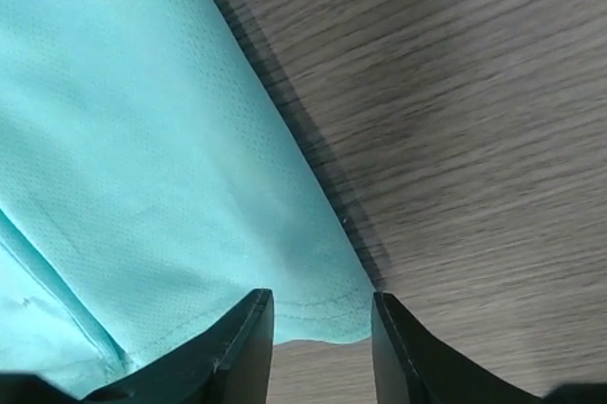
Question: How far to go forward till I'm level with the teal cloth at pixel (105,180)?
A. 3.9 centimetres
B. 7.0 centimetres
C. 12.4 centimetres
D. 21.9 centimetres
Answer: A

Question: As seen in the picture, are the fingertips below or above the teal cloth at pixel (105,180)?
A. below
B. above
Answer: A

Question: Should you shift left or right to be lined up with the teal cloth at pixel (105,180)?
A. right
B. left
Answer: B

